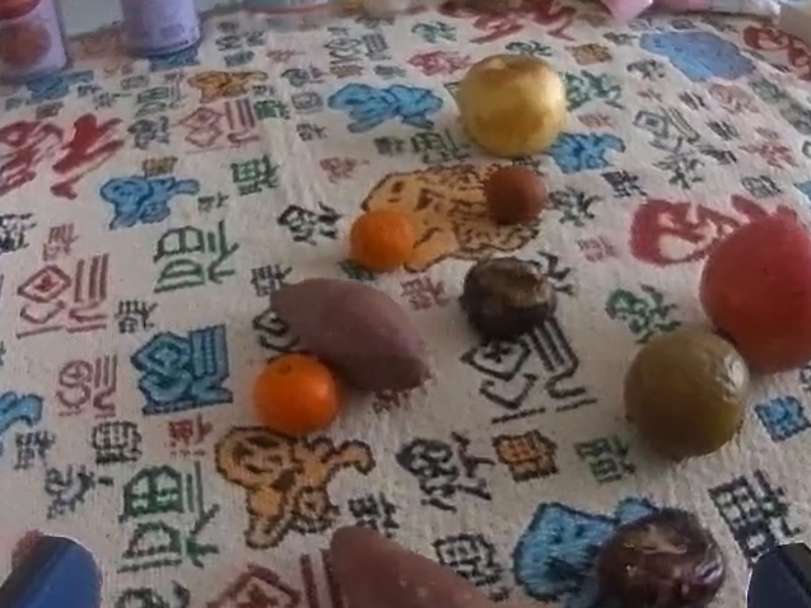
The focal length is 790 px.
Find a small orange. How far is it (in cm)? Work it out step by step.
Location: (297, 393)
Edge pixels: (252, 395), (341, 395)
Apparent size = 341 - 252 = 89 px
Actual size: about 3.5 cm
Distance = focal length * actual size / apparent size = 790 * 3.5 / 89 = 31.1 cm
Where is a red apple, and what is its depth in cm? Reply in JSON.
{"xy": [774, 295], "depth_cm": 29.7}
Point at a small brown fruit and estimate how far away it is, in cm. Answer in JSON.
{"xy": [513, 196], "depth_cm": 40.4}
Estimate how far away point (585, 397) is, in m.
0.324
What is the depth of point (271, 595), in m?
0.259
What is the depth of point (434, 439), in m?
0.309
